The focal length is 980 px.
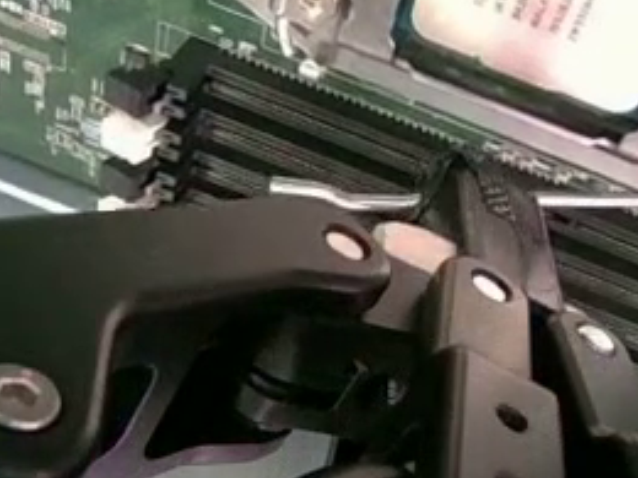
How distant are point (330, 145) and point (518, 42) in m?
0.045

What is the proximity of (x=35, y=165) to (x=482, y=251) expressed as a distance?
119 mm

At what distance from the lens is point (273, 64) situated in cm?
17.9

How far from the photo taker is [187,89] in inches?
6.79

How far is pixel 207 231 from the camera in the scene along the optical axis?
0.351ft

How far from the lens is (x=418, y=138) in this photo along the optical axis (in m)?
0.176

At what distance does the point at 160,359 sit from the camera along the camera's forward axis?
9.9cm

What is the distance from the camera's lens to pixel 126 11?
0.182m

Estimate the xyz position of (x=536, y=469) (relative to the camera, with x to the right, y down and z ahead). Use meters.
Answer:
(0.020, 0.021, 0.087)

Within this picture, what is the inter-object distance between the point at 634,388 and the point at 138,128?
0.099 metres

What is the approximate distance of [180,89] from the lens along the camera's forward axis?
17.2 centimetres

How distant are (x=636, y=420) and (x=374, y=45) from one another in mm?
77

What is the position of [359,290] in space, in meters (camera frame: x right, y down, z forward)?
(0.005, 0.006, 0.112)

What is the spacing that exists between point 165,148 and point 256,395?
3.17 inches

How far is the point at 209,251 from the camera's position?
0.339ft

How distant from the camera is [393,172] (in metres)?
0.181

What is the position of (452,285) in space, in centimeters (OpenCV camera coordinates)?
(1.6, 0.6, 11.8)

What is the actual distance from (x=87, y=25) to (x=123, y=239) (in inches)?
3.93
